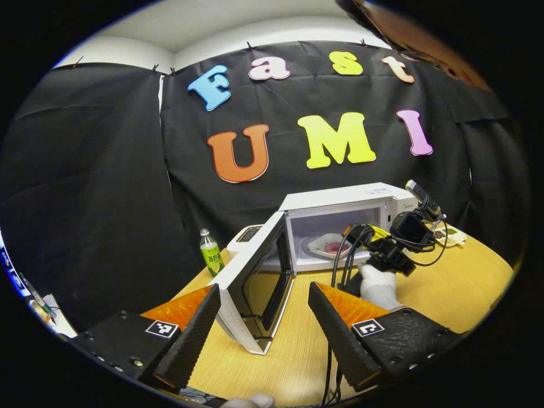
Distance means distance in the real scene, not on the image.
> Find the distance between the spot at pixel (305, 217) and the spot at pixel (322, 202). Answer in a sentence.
The spot at pixel (305, 217) and the spot at pixel (322, 202) sit about 7cm from each other.
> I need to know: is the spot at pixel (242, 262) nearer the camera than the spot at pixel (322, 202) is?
yes
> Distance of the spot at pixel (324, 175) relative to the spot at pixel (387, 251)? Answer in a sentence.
A straight line from the spot at pixel (387, 251) to the spot at pixel (324, 175) would be 59cm long.
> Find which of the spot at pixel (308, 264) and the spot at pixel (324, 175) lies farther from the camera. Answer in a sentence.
For the spot at pixel (308, 264) versus the spot at pixel (324, 175), the deeper object is the spot at pixel (324, 175).
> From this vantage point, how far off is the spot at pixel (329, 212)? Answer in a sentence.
From the lens, the spot at pixel (329, 212) is about 43cm away.
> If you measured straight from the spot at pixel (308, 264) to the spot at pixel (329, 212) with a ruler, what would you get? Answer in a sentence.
The distance of the spot at pixel (308, 264) from the spot at pixel (329, 212) is about 20cm.
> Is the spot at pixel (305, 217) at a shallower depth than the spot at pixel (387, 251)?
no
